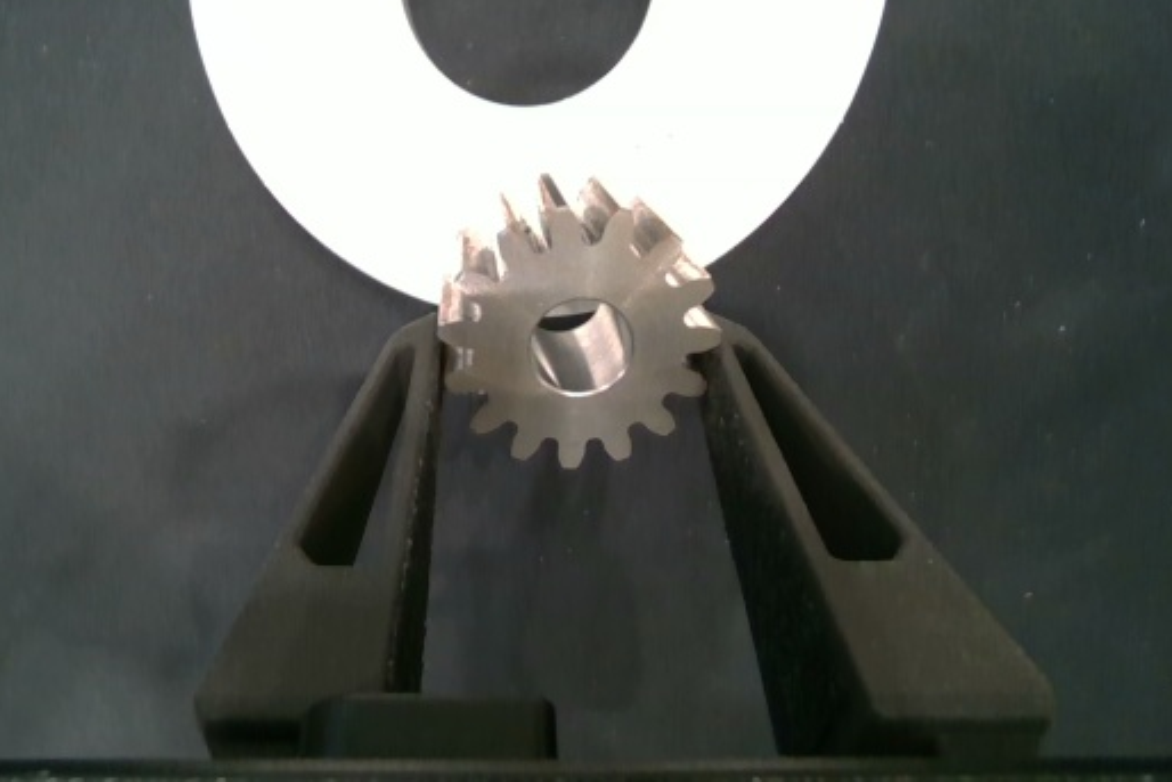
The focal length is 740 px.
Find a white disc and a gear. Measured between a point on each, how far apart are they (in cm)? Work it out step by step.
White disc: at (384, 153), depth ~ 15.4 cm
Gear: at (612, 288), depth ~ 10.3 cm
Gap across the image ~ 5.2 cm
Depth gap = 15.4 - 10.3 = 5.1 cm
Straight-line distance = sqrt(gap across the image**2 + depth gap**2) = sqrt(5.2**2 + 5.1**2) = 7.3 cm
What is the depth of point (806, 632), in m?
0.076
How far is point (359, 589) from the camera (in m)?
0.072
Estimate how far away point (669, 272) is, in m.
0.103
